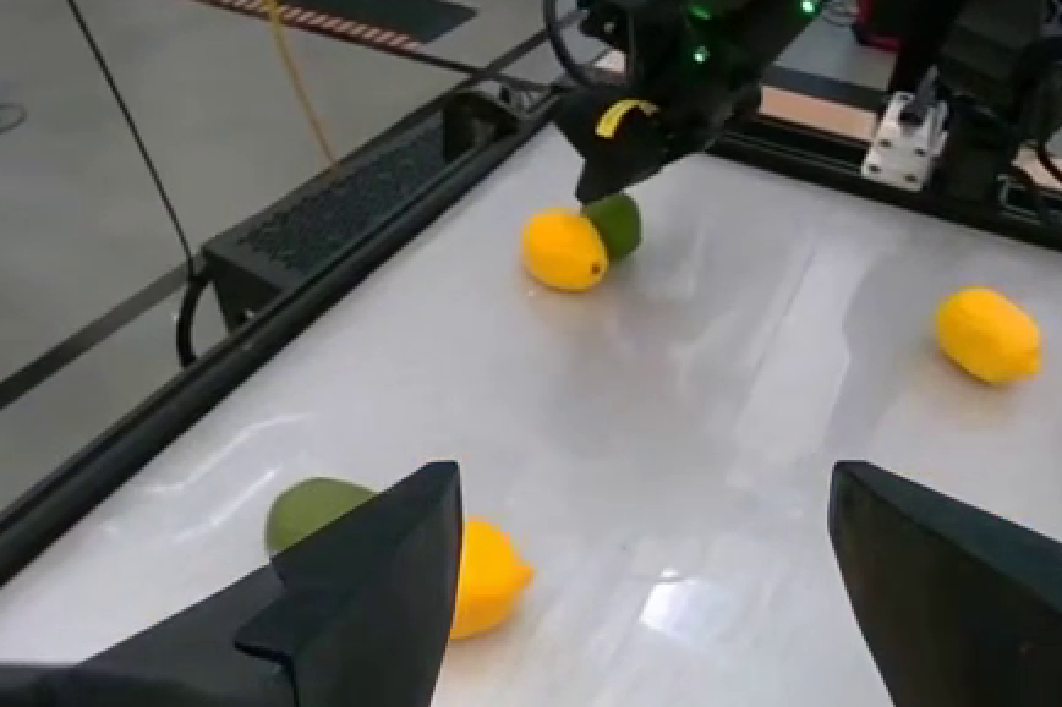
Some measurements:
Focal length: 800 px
Input: If this photo were flipped top-to-bottom, which side of the green fruit @ column 314, row 502 would the yellow fruit @ column 989, row 336 be on: left or right?
Output: right
Input: Project the centers of the green fruit @ column 314, row 502 and the yellow fruit @ column 989, row 336 onto the image's horizontal axis. Which end of the resulting interval, right or left, comes from the yellow fruit @ column 989, row 336?
Output: right
Input: If this picture were rotated 90 degrees counterclockwise, which of the green fruit @ column 314, row 502 or the yellow fruit @ column 989, row 336 would be further left?
Output: the yellow fruit
